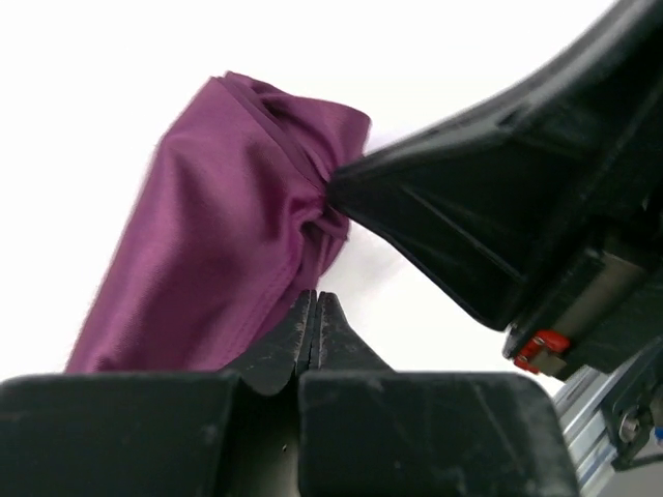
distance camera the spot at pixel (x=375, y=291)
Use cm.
That's 22.6 centimetres.
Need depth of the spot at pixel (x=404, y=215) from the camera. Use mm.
Its depth is about 135 millimetres.
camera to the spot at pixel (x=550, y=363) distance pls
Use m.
It's roughly 0.109 metres from the lens.
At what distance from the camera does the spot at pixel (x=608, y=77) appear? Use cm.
7.6 centimetres from the camera.
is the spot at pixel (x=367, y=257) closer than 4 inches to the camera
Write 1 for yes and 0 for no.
0
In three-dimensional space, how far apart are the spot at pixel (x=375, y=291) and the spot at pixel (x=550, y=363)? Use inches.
They're about 4.8 inches apart.
